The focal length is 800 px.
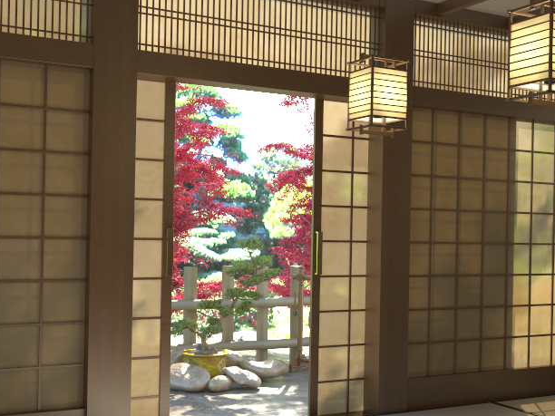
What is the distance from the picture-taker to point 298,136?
40.2 ft

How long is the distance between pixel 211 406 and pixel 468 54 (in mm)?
3396

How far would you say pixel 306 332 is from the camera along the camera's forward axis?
12.2 metres

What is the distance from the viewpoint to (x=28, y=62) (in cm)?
469

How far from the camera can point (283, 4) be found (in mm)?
5449

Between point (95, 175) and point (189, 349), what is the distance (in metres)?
3.18

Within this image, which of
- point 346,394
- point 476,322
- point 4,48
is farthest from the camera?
point 476,322

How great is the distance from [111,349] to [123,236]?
2.21 ft

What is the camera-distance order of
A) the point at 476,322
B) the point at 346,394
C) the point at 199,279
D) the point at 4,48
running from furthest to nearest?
the point at 199,279
the point at 476,322
the point at 346,394
the point at 4,48

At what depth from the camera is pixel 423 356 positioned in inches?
234

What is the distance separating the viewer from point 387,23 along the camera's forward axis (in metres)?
5.72

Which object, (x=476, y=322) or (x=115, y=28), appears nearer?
(x=115, y=28)

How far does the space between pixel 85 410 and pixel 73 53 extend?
208cm

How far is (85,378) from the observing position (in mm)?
4759

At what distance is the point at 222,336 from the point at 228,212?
1.31 meters

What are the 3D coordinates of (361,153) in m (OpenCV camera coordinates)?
(0.61, -0.40, 5.85)

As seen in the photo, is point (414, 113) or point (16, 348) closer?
point (16, 348)

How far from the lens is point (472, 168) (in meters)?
6.17

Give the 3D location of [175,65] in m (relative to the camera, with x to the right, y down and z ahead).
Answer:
(-0.62, -0.87, 5.00)

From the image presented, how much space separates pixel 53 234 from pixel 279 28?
202 centimetres

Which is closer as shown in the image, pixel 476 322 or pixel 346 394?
pixel 346 394

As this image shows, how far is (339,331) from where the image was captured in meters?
5.74

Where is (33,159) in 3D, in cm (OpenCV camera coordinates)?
(-140, -28, 470)
